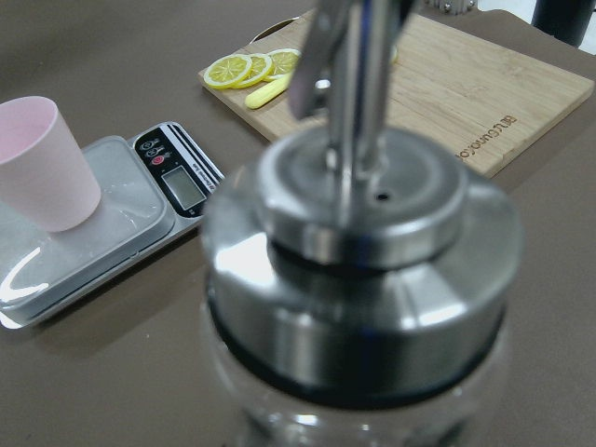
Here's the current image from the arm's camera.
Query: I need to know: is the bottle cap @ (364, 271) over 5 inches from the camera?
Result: Yes.
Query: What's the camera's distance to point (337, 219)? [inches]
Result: 6.3 inches.
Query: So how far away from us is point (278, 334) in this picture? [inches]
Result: 6.4 inches.
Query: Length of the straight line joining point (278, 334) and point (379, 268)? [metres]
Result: 0.046 metres.
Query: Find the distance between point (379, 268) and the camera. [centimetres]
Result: 16.5 centimetres.
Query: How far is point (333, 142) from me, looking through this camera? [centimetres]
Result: 15.9 centimetres.
